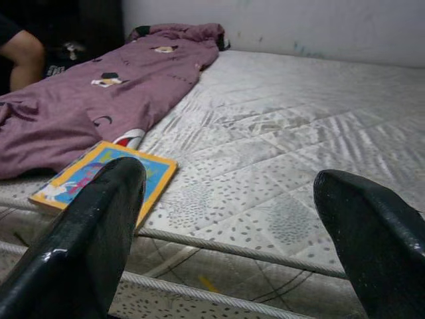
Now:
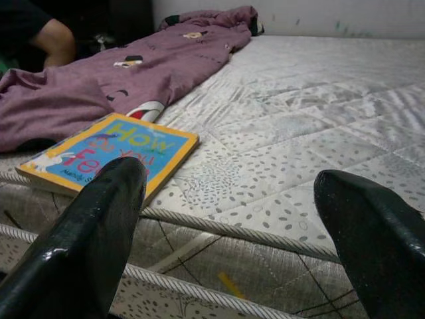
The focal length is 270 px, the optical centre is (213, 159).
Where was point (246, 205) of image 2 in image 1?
[217, 223]
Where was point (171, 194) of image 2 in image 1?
[160, 216]
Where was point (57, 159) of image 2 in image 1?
[62, 189]
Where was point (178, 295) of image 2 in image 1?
[166, 293]
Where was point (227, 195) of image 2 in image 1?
[203, 215]
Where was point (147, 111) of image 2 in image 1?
[131, 138]
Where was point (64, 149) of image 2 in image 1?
[66, 179]
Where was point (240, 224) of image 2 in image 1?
[213, 239]
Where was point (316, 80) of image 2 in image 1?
[274, 104]
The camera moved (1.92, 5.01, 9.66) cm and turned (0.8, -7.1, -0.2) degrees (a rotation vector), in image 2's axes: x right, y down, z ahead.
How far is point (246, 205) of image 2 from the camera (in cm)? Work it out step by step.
In image 1: (217, 223)
Lens distortion: small
Corrected for the turn = (217, 223) rotated by (-0.8, 7.1, 0.2) degrees = (251, 228)
Shift in y = 228 − 205 = 23 px
Pixels from centre = 228 − 159 = 69 px
Depth = (focal length × move down − pixels from centre × move ahead) ÷ shift = (270 × 5.01 − 69 × 9.66) ÷ 23 = (1352.7 − 666.54) ÷ 23 = 686.16 ÷ 23 = 29.8 cm
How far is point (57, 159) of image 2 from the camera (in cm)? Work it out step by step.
In image 1: (62, 189)
Lens distortion: small
Corrected for the turn = (62, 189) rotated by (-0.8, 7.1, 0.2) degrees = (103, 191)
Shift in x = 103 − 57 = 46 px
Pixels from centre = 103 − 213 = -110 px
Depth = (focal length × move right − pixels from centre × move ahead) ÷ shift = (270 × 1.92 − (-110) × 9.66) ÷ 46 = (518.4 − (-1062.6)) ÷ 46 = 1581 ÷ 46 = 34.4 cm
